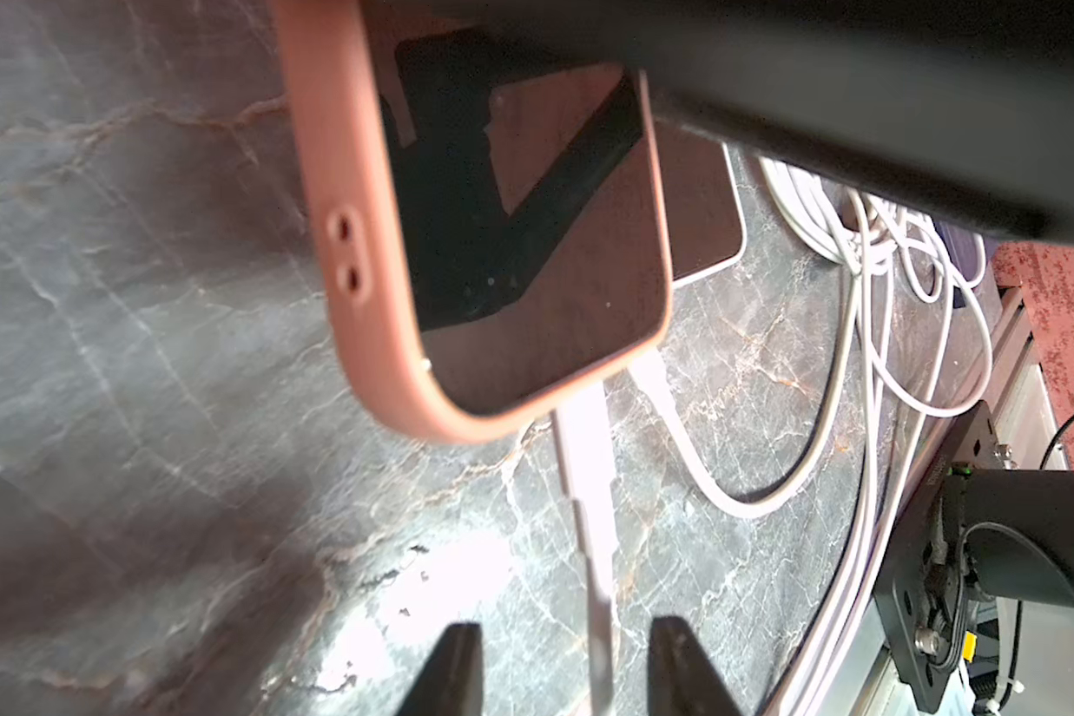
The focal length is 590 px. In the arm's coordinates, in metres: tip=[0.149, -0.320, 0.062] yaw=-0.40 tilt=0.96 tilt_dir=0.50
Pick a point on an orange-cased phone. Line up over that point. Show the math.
Orange-cased phone: pixel (365, 213)
Going straight down, the gripper lands at: (413, 590)
Error right in the picture ≈ -0.048 m
Error up in the picture ≈ 0.048 m
Picture right, in the arm's axes = (cos(yaw), sin(yaw)) = (cos(-0.40), sin(-0.40)) = (0.921, -0.389)
Picture up, in the arm's axes = (-sin(yaw), cos(yaw)) = (0.389, 0.921)
Move = error right * picture right + error up * picture up = -0.048 * (0.921, -0.389) + 0.048 * (0.389, 0.921) = (-0.026, 0.063) m
Target = tip + move = (0.149, -0.320) + (-0.026, 0.063) = (0.123, -0.257) m
Distance to move = sqrt((-0.026)^2 + 0.063^2) = 0.068 m
Already lined up (within 0.02 m)? 0.068 >= 0.02, so no
